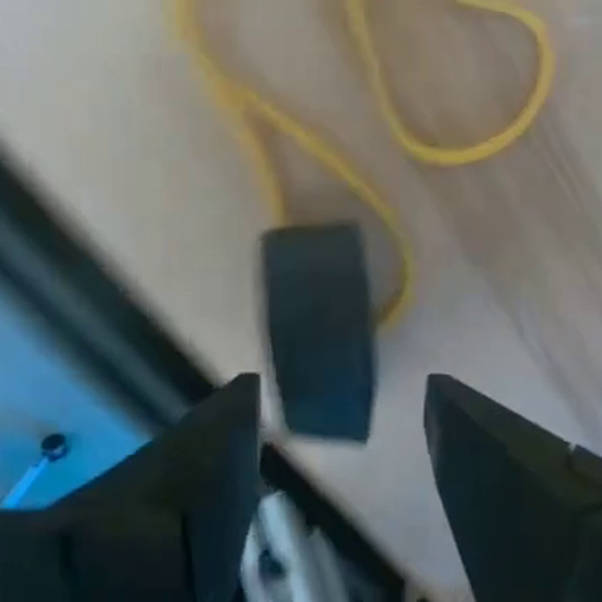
1. How far does the black frame rail at column 12, row 251 sit to either side of the jaws (inches)? Reply in plain English.
About 2.8 inches left, I think.
2. Along the viewing direction, how far away is the black frame rail at column 12, row 251 (inches)? Reply in plain English.
Approximately 4.6 inches.
3. Is it an upward or downward move in the gripper's image to point at the black frame rail at column 12, row 251? Reply in plain English.
Head up to aim at the black frame rail at column 12, row 251.
